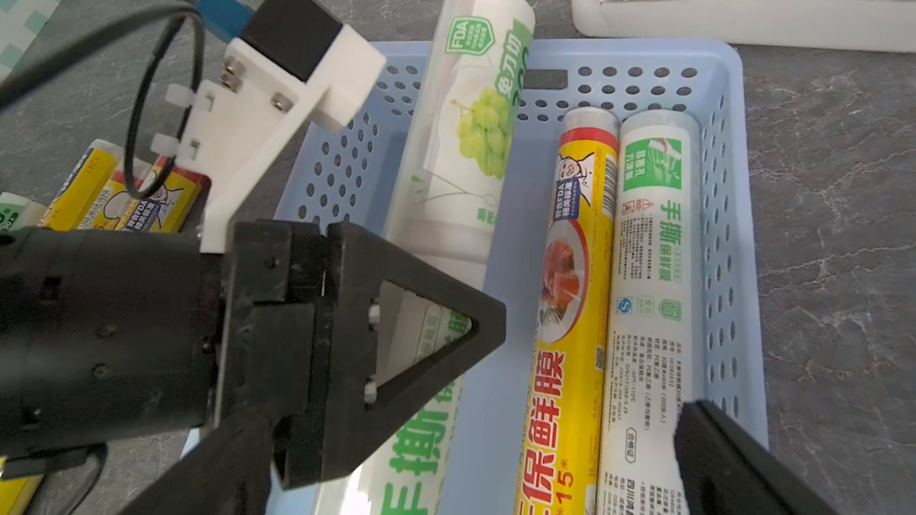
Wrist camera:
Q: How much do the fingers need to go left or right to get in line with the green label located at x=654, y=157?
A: Right 10.9 cm.
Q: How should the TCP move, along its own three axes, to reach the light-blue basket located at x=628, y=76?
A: Right 9.7 cm, up 2.7 cm, forward 21.2 cm.
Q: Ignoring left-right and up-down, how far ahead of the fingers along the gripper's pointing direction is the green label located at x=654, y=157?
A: Roughly 18.2 cm.
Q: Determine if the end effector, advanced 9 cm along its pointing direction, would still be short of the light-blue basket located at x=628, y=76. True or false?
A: True.
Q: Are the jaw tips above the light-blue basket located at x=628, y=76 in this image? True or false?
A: False.
